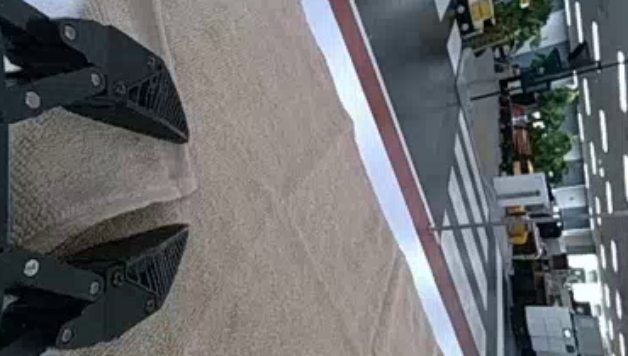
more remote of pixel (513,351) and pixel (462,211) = pixel (513,351)
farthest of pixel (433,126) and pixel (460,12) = pixel (460,12)
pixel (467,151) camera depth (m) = 5.98
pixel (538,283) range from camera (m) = 7.96
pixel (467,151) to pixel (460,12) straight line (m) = 3.65
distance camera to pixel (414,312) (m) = 0.51
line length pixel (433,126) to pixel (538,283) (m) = 5.80
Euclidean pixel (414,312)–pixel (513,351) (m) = 8.11
